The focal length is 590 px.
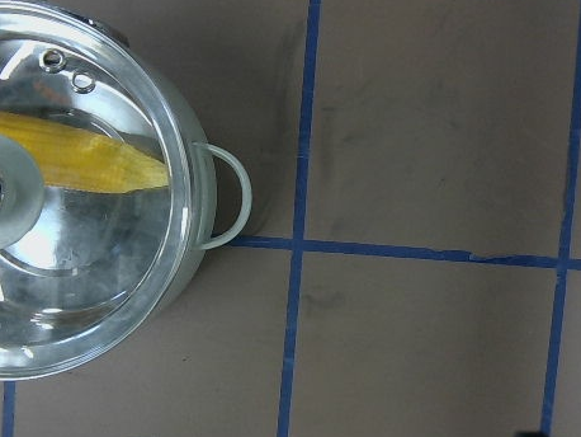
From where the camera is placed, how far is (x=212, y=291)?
0.518 m

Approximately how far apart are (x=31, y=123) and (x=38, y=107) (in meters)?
0.015

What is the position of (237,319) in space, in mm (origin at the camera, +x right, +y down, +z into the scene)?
(-47, 90, 520)

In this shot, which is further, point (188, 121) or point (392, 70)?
point (392, 70)

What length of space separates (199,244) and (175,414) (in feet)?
0.634

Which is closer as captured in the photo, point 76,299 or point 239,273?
point 76,299

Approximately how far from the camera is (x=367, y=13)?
510 mm

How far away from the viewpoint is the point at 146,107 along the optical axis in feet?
1.262

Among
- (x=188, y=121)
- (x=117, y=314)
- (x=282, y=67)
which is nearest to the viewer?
(x=117, y=314)

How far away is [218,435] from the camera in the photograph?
1.721ft

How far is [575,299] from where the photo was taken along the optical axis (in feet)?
1.731

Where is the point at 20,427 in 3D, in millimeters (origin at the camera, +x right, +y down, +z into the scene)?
(-241, 186, 520)

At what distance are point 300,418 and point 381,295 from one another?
13.3 cm

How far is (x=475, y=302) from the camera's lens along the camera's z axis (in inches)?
20.68

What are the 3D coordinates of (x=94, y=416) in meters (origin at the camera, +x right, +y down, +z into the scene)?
(-0.175, 0.176, 0.521)

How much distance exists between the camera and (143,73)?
38.1 cm

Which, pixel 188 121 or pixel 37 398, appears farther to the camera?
pixel 37 398

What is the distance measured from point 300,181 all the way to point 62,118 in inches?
7.86

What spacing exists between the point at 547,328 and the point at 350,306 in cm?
18.0

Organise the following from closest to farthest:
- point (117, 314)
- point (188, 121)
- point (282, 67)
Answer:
point (117, 314) < point (188, 121) < point (282, 67)

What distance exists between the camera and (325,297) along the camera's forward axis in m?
0.521

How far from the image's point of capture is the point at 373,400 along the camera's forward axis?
0.527 meters

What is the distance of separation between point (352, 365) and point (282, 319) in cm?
7.5
